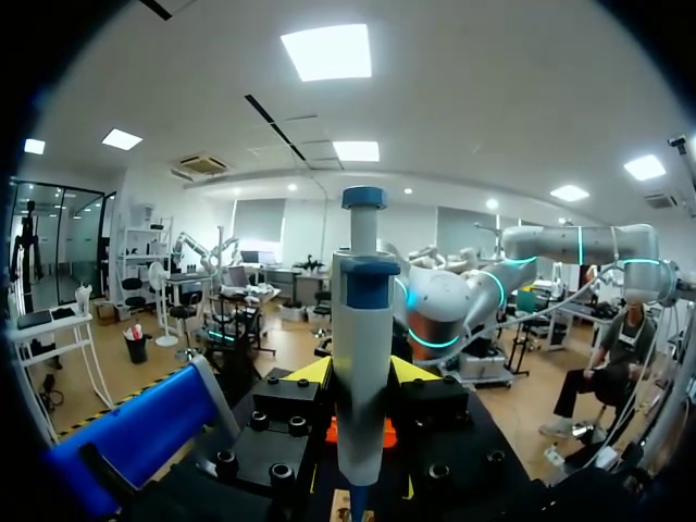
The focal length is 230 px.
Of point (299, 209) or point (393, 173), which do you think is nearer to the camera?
point (393, 173)

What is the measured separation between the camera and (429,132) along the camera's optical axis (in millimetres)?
2177

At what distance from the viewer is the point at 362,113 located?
1965 mm

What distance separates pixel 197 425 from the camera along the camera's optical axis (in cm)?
16.7

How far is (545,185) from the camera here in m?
2.679

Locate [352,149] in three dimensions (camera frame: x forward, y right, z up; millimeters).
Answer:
(2793, -80, 1651)

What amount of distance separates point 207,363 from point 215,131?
3040 mm

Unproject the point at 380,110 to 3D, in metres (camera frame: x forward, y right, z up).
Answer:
(1.877, 0.211, 1.608)

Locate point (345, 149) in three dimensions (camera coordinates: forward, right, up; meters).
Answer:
(2.807, -0.183, 1.660)

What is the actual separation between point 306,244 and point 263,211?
1.418m

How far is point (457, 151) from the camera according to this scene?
252.7 cm

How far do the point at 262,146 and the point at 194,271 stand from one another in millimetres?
2066

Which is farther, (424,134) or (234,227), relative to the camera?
(234,227)

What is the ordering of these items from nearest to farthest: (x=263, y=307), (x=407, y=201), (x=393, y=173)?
(x=393, y=173)
(x=263, y=307)
(x=407, y=201)

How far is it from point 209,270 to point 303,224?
312.9 cm

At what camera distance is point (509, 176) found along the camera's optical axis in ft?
9.325

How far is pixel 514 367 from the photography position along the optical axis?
7.032ft

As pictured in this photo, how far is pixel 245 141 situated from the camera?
2481 mm

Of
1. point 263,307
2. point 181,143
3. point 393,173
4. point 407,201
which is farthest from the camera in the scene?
point 407,201

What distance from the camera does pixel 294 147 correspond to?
2787 mm

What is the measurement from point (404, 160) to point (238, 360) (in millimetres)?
3278

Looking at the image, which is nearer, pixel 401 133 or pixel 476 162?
pixel 401 133

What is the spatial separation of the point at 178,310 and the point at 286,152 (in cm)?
257.3
